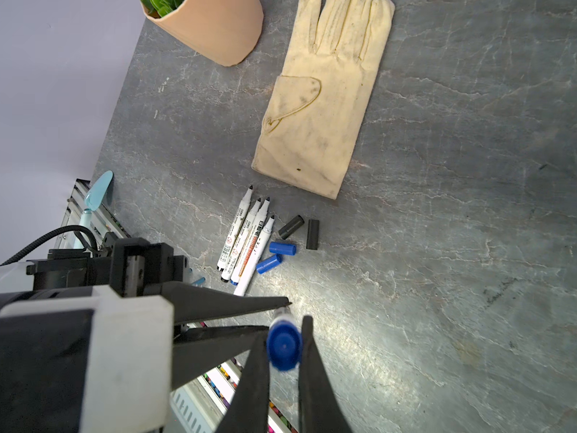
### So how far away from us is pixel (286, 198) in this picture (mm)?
~325 mm.

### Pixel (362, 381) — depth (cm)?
~26.7 cm.

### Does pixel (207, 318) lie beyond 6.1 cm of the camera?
Yes.

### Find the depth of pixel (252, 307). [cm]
~15.6 cm.

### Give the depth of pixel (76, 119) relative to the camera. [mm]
~542 mm.

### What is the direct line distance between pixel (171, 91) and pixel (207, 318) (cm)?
~45.9 cm.

